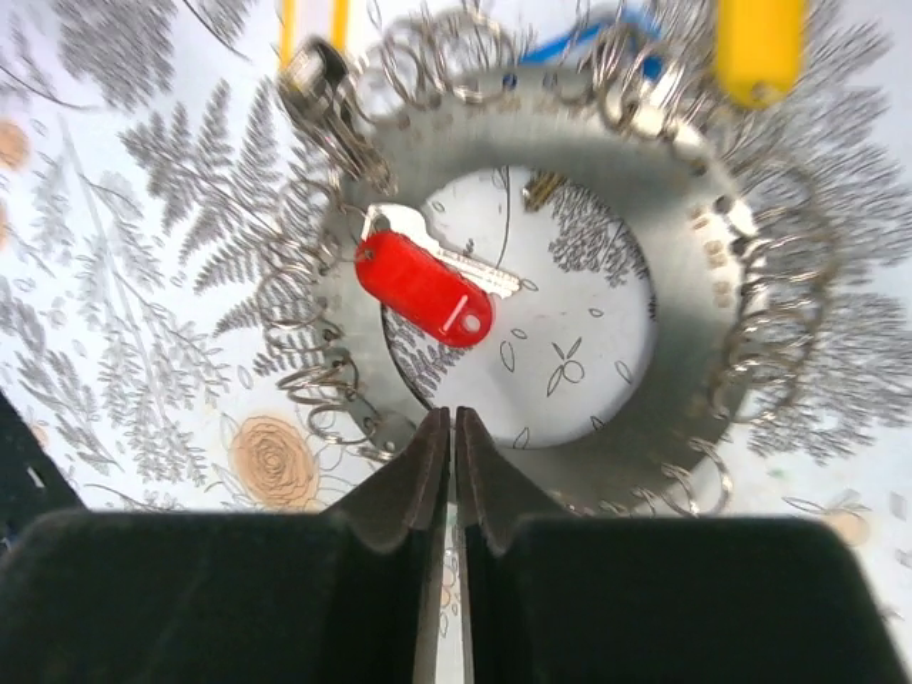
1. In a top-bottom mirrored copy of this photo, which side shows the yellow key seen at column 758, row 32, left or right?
right
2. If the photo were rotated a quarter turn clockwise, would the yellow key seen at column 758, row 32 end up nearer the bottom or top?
bottom
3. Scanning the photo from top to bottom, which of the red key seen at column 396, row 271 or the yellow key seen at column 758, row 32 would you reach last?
the red key
